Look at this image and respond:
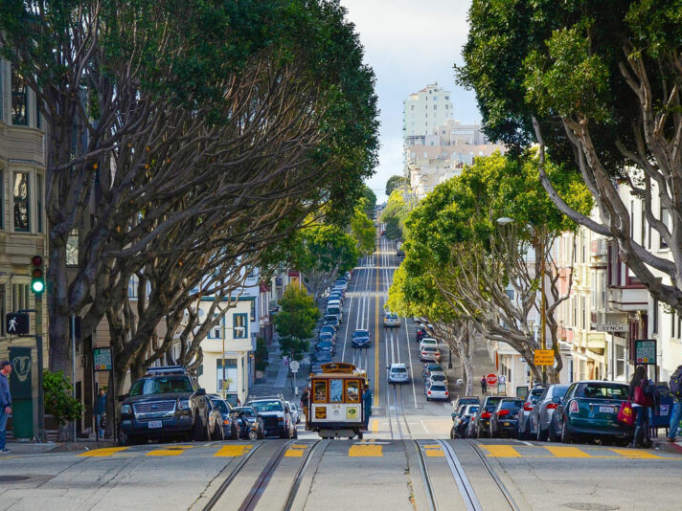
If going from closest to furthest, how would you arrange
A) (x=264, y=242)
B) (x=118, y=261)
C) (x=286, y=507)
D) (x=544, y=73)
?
(x=286, y=507) < (x=544, y=73) < (x=118, y=261) < (x=264, y=242)

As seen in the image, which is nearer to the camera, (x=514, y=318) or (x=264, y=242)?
(x=264, y=242)

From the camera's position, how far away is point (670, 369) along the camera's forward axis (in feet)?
146

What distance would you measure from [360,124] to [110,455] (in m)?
15.7

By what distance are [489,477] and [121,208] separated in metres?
16.0

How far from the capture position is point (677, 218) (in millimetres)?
24903

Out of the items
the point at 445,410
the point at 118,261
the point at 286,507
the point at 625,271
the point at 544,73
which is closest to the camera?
the point at 286,507

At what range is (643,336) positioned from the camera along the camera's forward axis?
49719mm

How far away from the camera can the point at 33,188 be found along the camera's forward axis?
3727 centimetres

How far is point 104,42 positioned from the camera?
26.9m

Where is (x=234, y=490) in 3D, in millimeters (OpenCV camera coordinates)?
(-1413, 3112, 15585)

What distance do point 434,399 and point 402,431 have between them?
19.7 m

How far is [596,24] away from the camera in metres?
24.1

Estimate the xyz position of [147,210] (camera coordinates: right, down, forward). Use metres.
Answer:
(-6.02, -1.42, 36.72)

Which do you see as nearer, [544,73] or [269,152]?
[544,73]

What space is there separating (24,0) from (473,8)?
10300mm

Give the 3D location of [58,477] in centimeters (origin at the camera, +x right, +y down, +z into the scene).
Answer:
(-406, 320, 1696)

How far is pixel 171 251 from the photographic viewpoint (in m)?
32.2

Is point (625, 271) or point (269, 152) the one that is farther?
point (625, 271)

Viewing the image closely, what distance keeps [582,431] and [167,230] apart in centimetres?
1226

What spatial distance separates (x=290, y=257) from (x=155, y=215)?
17186mm

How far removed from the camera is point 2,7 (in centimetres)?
2680

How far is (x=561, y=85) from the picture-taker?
23.9 meters
